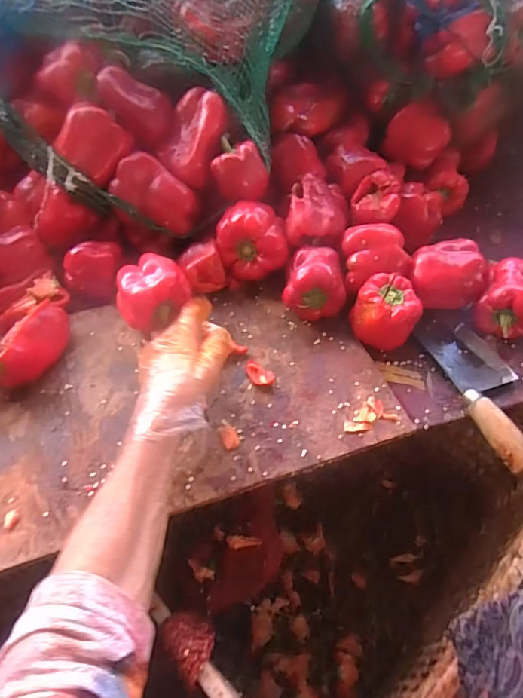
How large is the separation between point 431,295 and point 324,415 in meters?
0.214

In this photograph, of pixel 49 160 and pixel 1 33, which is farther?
pixel 49 160

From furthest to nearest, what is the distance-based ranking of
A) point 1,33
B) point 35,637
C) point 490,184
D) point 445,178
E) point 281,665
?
point 490,184
point 445,178
point 281,665
point 1,33
point 35,637

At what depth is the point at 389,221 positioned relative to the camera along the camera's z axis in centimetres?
61.3

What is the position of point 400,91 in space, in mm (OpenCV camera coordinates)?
(207, -383, 676)

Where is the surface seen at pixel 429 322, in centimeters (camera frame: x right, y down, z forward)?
(22.2, -3.4, 59.8)

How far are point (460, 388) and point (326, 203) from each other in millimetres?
289

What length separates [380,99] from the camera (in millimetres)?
692

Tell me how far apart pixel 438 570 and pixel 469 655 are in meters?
0.339

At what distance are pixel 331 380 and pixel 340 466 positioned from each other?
1.224ft

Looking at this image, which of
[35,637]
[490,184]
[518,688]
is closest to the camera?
[35,637]

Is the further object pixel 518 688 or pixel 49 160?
pixel 49 160

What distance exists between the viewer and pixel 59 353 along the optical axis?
1.766ft

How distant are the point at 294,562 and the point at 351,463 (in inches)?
8.41

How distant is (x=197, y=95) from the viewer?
23.78 inches

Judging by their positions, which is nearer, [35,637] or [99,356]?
[35,637]

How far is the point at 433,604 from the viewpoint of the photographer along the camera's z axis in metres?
0.701

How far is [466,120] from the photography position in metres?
0.705

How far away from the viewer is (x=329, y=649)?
67.0 cm

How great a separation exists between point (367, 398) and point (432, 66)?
491 mm

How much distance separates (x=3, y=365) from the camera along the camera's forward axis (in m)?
0.519

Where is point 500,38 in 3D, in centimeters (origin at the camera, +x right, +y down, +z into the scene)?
(32.3, -42.0, 61.6)

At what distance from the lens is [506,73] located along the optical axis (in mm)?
664
